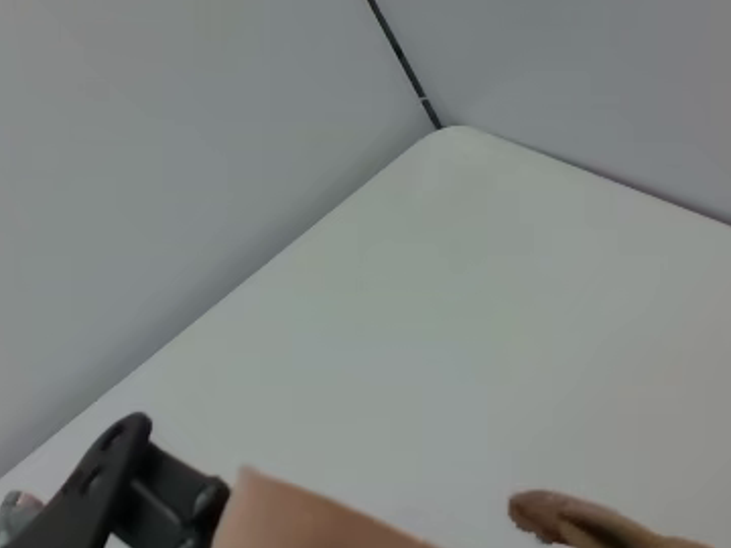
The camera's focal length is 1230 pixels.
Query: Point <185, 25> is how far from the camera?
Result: Somewhere near 70.1 centimeters.
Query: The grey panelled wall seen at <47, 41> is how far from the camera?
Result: Somewhere near 66.4 centimeters.
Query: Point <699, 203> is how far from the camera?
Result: Somewhere near 60.4 centimeters.
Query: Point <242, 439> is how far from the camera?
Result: Somewhere near 64.3 centimeters.
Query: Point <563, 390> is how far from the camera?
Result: Somewhere near 56.4 centimeters.
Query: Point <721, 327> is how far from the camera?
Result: Somewhere near 54.9 centimeters.
